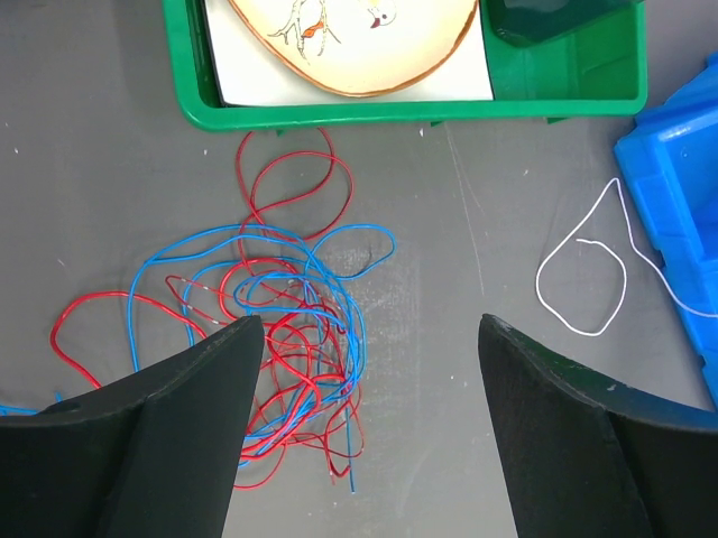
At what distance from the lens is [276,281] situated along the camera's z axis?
319 mm

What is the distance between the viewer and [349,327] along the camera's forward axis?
13.45 inches

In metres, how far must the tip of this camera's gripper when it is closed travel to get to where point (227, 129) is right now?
0.153

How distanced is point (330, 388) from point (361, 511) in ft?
0.372

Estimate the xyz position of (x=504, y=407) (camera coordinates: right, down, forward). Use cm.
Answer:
(3.8, 3.7, 11.8)

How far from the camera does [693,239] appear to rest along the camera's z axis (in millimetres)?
416

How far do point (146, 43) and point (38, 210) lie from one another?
12.3 centimetres

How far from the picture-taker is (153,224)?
285 millimetres

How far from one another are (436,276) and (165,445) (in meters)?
0.308

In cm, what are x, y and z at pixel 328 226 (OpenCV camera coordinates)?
(-2.7, -3.2, 33.1)

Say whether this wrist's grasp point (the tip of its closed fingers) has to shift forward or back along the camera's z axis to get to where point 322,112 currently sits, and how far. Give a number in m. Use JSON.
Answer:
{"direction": "forward", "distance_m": 0.111}

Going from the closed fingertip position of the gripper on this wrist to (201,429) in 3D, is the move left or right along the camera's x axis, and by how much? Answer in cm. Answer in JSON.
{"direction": "left", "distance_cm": 3.7}

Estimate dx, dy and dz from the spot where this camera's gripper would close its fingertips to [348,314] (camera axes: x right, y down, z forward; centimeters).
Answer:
(-1.4, 1.6, 19.2)

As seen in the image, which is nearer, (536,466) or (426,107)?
(536,466)

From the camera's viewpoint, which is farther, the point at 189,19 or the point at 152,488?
the point at 189,19

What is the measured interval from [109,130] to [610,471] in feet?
1.010

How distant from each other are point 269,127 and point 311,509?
0.286m

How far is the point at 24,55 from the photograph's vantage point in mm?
252

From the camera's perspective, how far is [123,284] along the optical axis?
0.920 feet

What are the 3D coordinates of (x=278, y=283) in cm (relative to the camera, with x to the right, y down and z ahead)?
(-6.2, 1.0, 31.9)

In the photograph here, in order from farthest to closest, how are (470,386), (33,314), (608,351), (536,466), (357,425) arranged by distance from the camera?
1. (608,351)
2. (470,386)
3. (357,425)
4. (33,314)
5. (536,466)

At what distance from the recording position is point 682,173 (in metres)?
0.483

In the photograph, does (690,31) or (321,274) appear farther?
(690,31)

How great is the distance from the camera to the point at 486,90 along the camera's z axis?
0.345 meters

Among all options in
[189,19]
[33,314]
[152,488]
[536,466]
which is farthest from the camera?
[33,314]

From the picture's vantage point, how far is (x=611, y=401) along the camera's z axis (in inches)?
2.95

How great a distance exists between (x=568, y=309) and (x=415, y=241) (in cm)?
18.7
